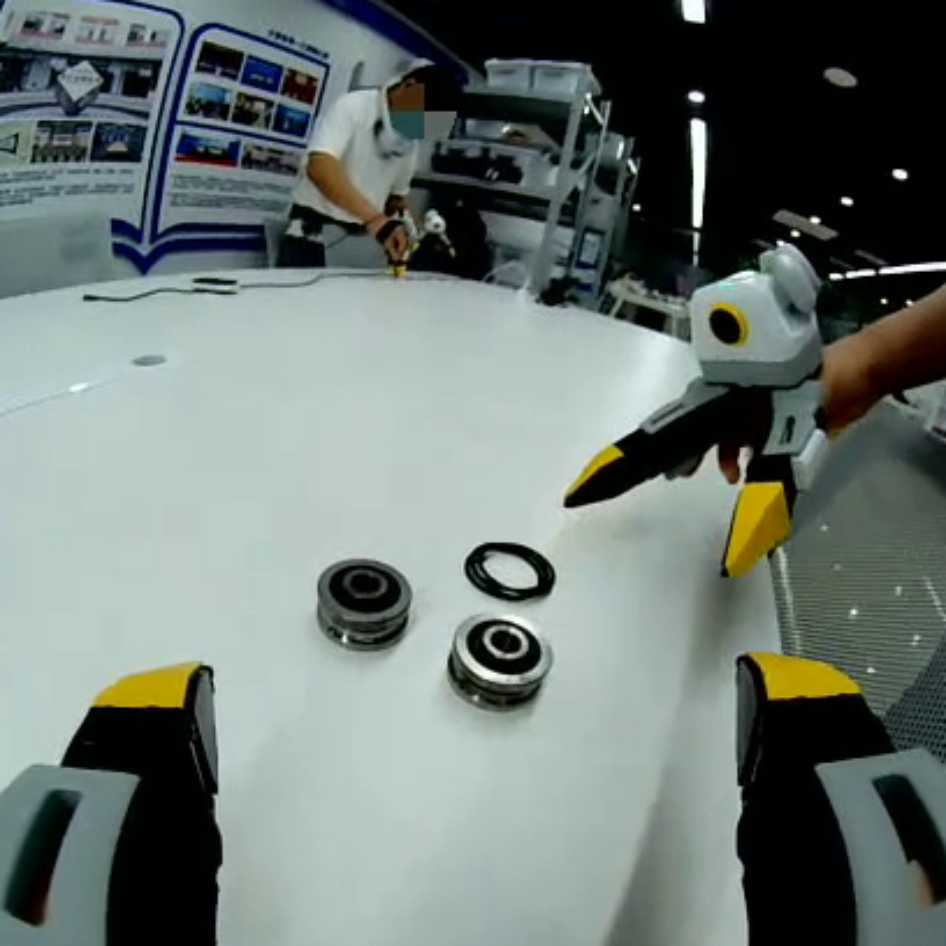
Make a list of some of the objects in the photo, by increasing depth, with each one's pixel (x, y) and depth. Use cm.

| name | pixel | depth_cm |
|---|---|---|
| silver metal bearing | [495, 661] | 17.8 |
| silver metal bearing | [360, 604] | 19.3 |
| white plastic bin | [555, 79] | 202.4 |
| metal storage shelf | [576, 126] | 204.8 |
| white plastic bin | [504, 75] | 217.5 |
| white plastic bin | [536, 170] | 230.3 |
| grey mesh chair | [274, 228] | 237.1 |
| white plastic bin | [518, 235] | 253.3 |

